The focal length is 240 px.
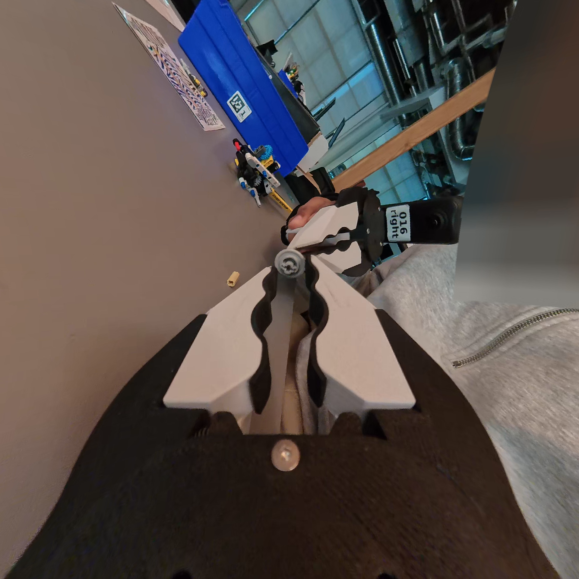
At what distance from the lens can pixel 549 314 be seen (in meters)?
0.201

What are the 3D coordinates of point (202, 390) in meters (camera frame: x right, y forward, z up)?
(-0.024, 0.067, -0.028)

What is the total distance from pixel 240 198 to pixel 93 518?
0.336 meters

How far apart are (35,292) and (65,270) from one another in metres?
0.016

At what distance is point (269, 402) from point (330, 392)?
0.430 ft

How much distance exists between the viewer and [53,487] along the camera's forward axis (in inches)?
3.03

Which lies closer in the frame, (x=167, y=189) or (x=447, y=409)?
(x=447, y=409)

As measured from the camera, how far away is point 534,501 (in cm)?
14.1

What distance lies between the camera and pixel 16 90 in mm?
128

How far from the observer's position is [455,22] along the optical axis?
3.128m

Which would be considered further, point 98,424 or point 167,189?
point 167,189

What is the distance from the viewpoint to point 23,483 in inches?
2.84

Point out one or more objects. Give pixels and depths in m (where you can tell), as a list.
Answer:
- tan pin (232, 279): 0.213 m
- grey table (94, 219): 0.132 m
- blue bin (241, 81): 0.443 m
- partly built lego model (257, 169)

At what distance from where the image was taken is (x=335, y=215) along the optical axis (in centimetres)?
21.3

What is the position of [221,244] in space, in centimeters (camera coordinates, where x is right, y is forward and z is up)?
(-6.5, 23.3, 4.3)

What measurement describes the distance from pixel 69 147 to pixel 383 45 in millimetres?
6831

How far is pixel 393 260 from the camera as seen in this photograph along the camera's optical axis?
0.368m

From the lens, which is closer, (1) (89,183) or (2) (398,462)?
(2) (398,462)
